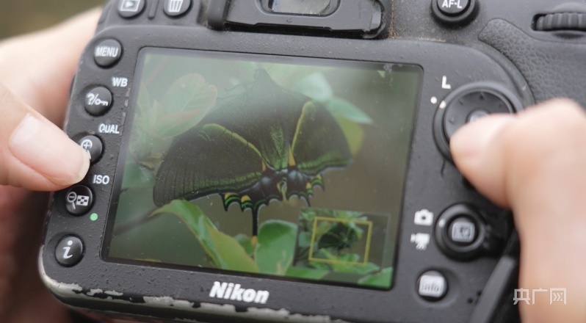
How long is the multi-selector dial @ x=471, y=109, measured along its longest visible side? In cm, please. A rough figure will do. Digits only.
2
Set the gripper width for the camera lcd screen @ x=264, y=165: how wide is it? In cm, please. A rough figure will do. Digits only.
7
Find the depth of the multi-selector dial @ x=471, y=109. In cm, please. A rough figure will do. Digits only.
22
